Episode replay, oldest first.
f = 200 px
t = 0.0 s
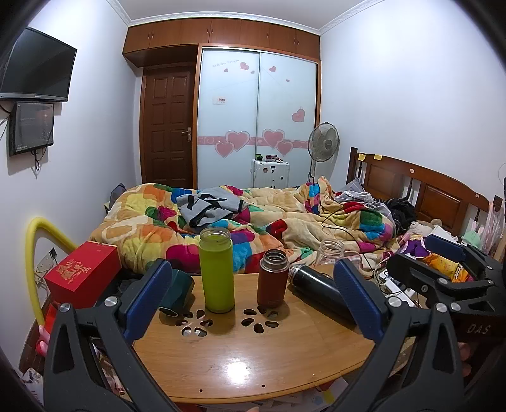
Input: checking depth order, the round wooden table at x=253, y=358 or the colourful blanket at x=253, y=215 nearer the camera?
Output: round wooden table
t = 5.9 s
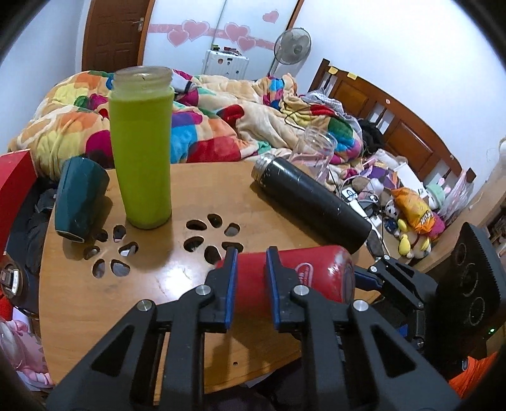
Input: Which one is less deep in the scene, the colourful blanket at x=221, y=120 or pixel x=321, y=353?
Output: pixel x=321, y=353
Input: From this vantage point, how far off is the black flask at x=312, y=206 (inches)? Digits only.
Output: 11.1
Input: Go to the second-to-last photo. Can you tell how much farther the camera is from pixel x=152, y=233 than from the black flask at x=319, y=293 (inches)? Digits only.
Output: 10.5
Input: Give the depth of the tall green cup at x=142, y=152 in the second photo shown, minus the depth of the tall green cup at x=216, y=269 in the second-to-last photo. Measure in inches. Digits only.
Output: -7.2
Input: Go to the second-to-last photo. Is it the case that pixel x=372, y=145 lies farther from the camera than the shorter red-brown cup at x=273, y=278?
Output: Yes.
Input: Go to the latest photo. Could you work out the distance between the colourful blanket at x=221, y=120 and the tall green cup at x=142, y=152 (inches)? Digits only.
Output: 18.7
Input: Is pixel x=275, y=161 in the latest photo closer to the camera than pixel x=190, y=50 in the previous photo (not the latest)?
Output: Yes.
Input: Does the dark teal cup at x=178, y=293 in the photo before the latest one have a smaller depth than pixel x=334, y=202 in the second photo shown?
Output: No.
